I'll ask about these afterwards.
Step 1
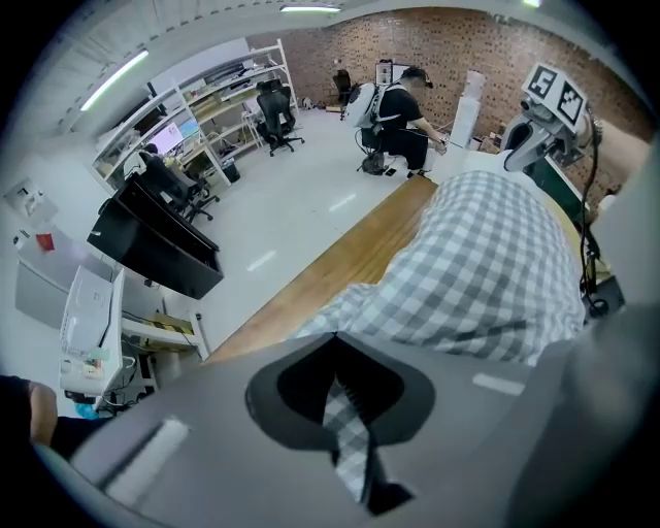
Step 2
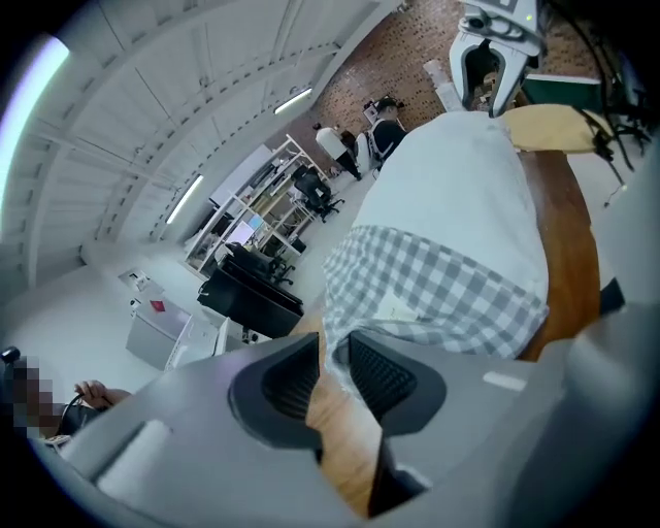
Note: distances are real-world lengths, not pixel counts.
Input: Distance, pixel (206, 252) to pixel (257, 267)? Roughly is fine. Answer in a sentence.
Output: I get 7 feet.
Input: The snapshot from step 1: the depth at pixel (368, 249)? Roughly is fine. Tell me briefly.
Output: Around 1 foot.
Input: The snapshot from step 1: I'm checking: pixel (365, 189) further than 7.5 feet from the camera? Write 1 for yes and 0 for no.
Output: 0
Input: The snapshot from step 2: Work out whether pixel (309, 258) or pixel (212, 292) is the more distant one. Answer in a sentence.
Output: Pixel (309, 258), it's more distant.
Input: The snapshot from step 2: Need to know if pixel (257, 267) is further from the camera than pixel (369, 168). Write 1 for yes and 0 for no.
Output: 1
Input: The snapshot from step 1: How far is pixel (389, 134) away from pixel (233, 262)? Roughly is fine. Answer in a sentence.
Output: The distance is about 6 feet.
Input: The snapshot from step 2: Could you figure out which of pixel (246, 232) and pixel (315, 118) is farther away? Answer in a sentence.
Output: That's pixel (315, 118).
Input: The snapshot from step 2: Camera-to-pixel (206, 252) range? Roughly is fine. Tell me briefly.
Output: About 11 feet from the camera.
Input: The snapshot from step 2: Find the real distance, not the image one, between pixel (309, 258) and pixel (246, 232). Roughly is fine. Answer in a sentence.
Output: The distance is about 5 feet.
